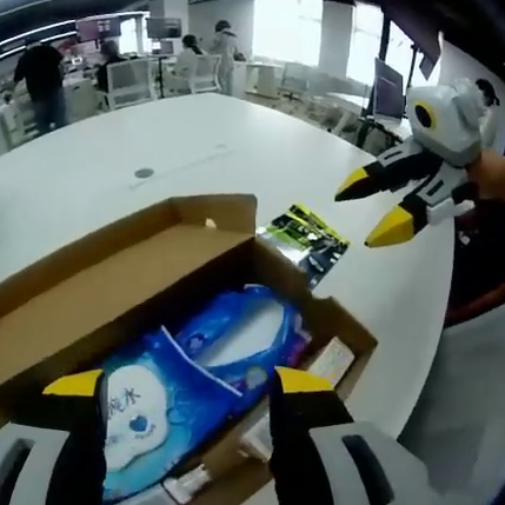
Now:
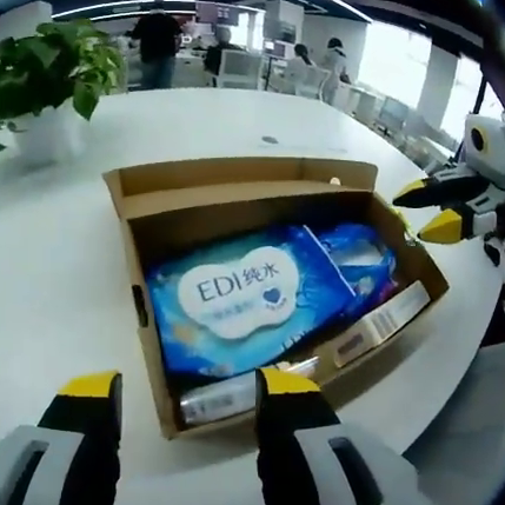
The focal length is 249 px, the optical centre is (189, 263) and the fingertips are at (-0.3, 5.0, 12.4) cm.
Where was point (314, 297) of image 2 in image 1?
[189, 411]
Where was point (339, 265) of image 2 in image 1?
[212, 367]
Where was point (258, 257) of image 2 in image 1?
[117, 382]
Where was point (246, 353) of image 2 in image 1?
[133, 478]
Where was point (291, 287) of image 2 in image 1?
[158, 409]
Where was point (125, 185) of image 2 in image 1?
out of view
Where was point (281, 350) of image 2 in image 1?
[163, 473]
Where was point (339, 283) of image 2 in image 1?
[217, 388]
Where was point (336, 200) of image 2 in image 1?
[204, 271]
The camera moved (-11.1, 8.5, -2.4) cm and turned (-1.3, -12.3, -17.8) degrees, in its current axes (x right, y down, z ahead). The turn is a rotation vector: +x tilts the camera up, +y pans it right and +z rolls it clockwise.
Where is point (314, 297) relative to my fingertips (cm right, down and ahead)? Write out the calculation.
In image 1: (189, 411)
Lens distortion: too large to triangulate
Depth ≈ 20.0 cm
Right of the camera ≈ 11.2 cm
Down from the camera ≈ 3.0 cm
Offset = (right, down, depth) − fingertips = (11.2, 3.0, 20.0) − (-0.3, 5.0, 12.4) = (11.5, -2.0, 7.6) cm
Between the fingers? no
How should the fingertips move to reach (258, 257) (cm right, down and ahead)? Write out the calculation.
In image 1: (117, 382)
Lens distortion: too large to triangulate
Depth ≈ 22.4 cm
Right of the camera ≈ 6.4 cm
Down from the camera ≈ -0.5 cm
Offset = (right, down, depth) − fingertips = (6.4, -0.5, 22.4) − (-0.3, 5.0, 12.4) = (6.7, -5.5, 10.0) cm
Between the fingers? no
